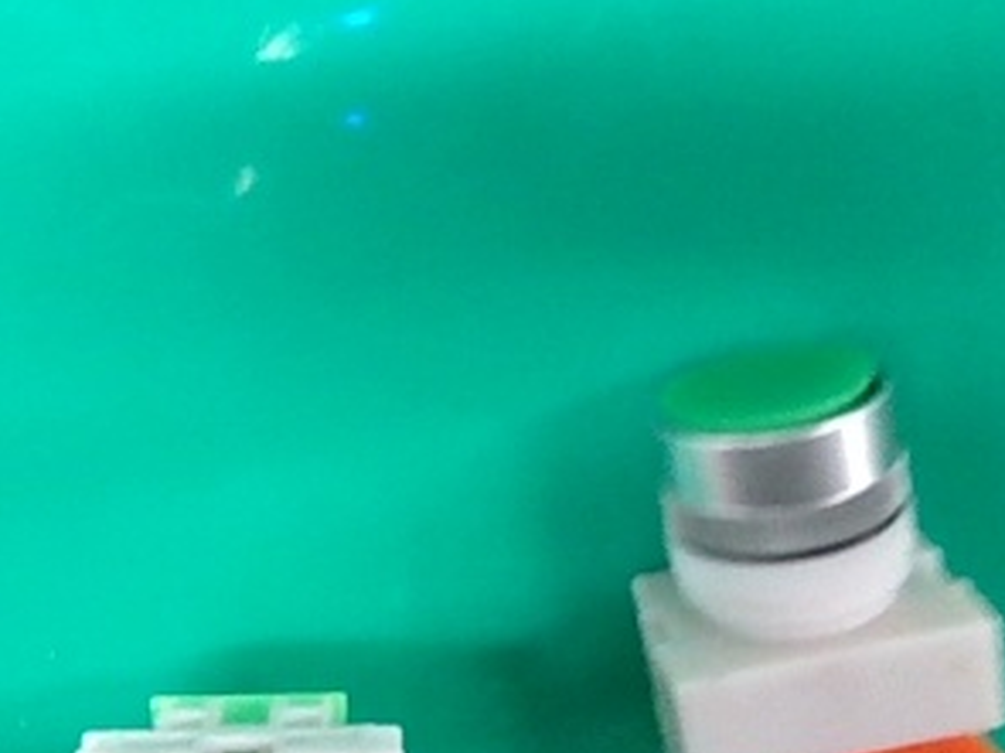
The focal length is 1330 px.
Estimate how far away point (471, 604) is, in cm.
17.9
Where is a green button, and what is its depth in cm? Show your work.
Location: (744, 393)
Endpoints: (661, 400), (874, 379)
Size in pixels = sqrt((874 - 661)^2 + (400 - 379)^2) = 214 px
True size: about 2.4 cm
Depth = focal length * true size / size in pixels = 1330 * 2.4 / 214 = 14.9 cm
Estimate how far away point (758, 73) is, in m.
0.151
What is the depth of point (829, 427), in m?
0.145
